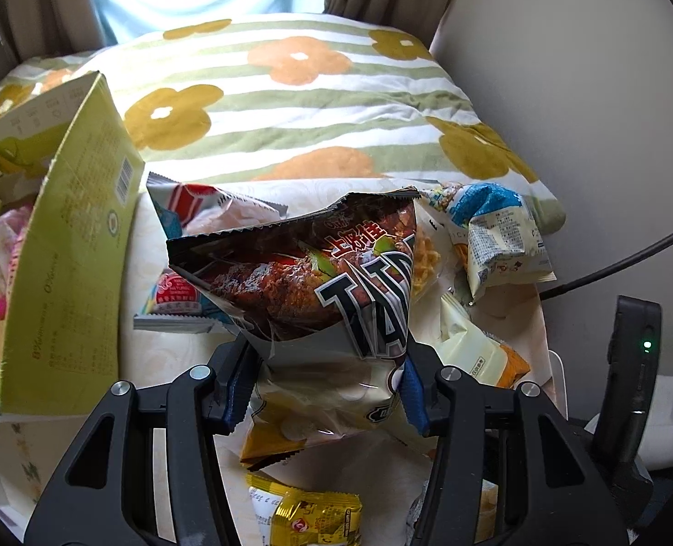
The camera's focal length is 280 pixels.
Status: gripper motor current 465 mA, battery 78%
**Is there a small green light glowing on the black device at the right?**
Yes, it's lit green.

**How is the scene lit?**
Daylight comes in from the window at the back, leaving the foreground somewhat dimmer.

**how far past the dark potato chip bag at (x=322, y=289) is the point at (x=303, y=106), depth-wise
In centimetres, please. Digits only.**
47.7

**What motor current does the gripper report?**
465 mA

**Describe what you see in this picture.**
A black two-fingered gripper holds a snack bag above a pale surface scattered with other snack packets, with a green box on the left and flower-patterned striped bedding behind.

